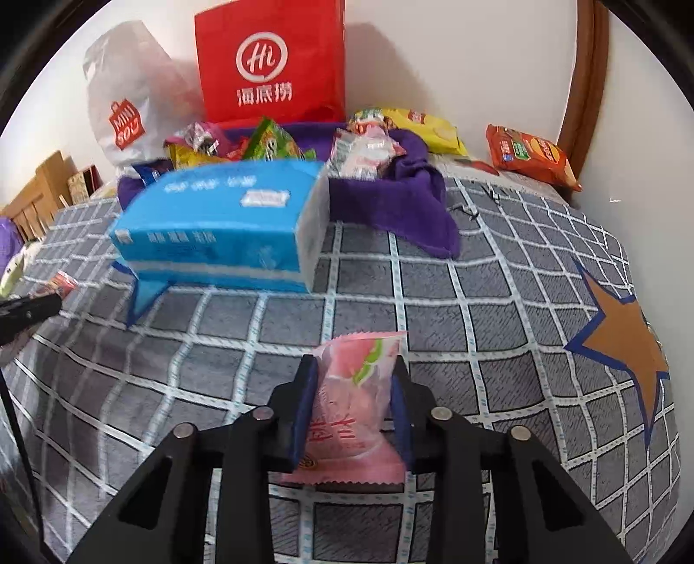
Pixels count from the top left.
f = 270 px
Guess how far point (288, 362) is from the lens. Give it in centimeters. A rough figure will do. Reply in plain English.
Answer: The camera is separated from point (288, 362) by 14 cm.
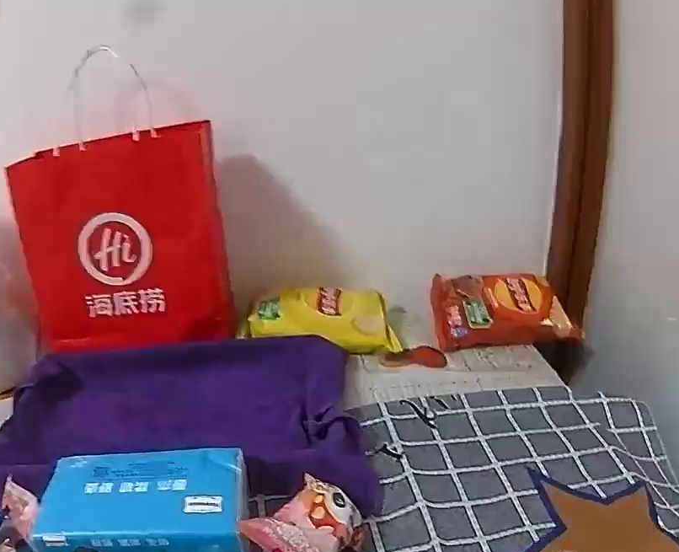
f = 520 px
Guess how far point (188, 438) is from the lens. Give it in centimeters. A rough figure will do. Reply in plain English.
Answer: The camera is separated from point (188, 438) by 46 cm.
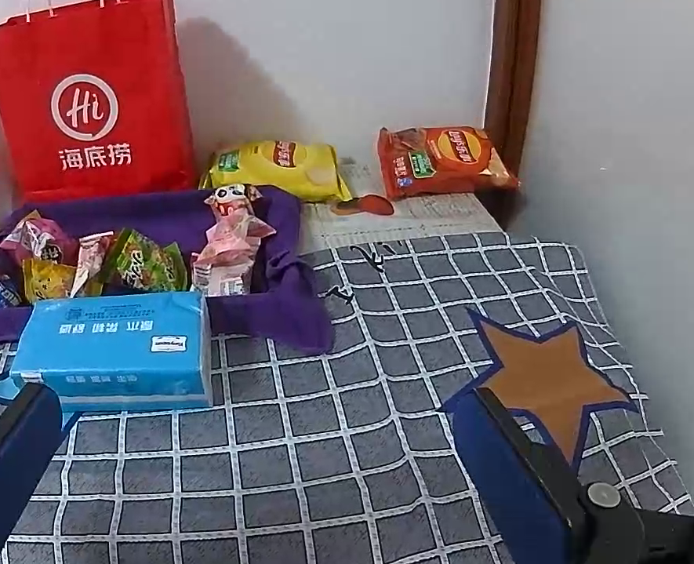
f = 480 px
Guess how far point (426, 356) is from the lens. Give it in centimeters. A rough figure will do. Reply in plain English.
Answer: The camera is separated from point (426, 356) by 42 cm.
